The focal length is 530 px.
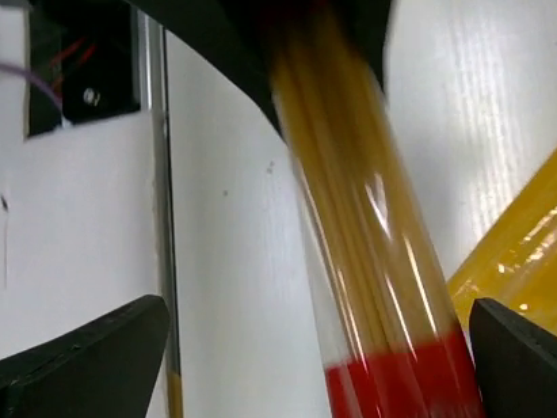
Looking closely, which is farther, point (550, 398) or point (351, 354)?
point (351, 354)

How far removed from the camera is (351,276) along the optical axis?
13.7 centimetres

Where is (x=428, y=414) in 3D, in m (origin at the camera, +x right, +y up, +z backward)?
(0.035, -0.049, -0.120)

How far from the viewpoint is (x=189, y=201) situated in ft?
1.379

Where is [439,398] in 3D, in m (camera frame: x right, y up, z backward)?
(0.038, -0.045, -0.121)

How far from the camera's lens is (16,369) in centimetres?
9.5

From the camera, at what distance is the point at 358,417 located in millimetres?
127

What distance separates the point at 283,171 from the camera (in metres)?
0.395

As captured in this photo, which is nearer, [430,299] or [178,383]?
[430,299]

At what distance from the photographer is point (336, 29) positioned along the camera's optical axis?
6.29 inches

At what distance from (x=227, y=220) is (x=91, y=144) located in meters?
0.140

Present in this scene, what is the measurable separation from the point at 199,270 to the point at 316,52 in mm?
274

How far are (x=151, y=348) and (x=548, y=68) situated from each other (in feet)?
1.031

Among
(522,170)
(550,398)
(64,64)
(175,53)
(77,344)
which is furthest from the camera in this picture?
(64,64)

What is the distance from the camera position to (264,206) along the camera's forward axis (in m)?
0.396

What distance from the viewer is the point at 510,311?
0.401 feet

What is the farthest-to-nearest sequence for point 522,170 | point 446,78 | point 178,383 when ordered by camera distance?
point 178,383
point 446,78
point 522,170

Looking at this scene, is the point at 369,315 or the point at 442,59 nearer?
the point at 369,315

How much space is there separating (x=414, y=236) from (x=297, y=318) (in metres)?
0.245

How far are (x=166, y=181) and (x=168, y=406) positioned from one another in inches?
6.74

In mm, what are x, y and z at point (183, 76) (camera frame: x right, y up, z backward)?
(-74, 104, -439)

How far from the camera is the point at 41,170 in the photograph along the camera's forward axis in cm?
47.4

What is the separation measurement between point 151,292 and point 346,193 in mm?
303
